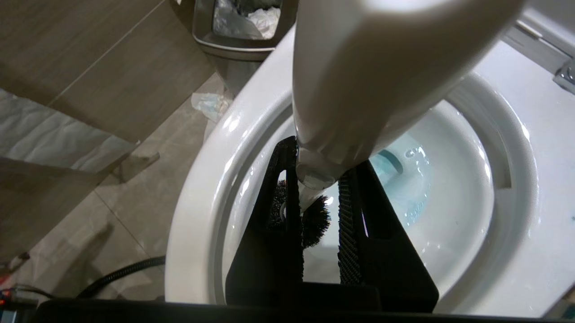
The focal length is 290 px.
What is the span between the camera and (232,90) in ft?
2.249

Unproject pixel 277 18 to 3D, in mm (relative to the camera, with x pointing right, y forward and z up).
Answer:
(-22, 587, 286)

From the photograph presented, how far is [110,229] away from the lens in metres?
0.738

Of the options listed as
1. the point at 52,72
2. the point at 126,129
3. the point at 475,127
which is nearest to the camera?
the point at 475,127

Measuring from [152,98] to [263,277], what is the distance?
0.735 metres

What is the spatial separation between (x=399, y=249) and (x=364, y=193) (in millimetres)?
22

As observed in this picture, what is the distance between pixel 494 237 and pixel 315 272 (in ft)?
0.734

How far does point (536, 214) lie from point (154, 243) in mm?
747

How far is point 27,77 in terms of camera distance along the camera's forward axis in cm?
46.1

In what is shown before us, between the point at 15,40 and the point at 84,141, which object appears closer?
the point at 15,40

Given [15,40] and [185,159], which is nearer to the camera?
[15,40]

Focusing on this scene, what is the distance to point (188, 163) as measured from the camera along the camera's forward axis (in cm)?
77.2

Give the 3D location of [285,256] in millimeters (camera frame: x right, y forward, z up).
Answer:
(-1, 75, -25)

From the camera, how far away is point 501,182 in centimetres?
33.4

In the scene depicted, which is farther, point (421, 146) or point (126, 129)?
point (126, 129)

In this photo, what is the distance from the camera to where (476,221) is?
0.351 metres

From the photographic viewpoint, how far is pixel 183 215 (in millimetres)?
305

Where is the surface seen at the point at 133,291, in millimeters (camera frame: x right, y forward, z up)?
(-375, 696, -324)

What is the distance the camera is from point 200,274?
292 millimetres

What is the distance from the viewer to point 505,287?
27.1cm

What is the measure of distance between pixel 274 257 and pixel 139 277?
77.3cm

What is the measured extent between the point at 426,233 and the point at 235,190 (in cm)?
26.6

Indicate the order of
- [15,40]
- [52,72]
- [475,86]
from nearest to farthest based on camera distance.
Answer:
[475,86] < [15,40] < [52,72]
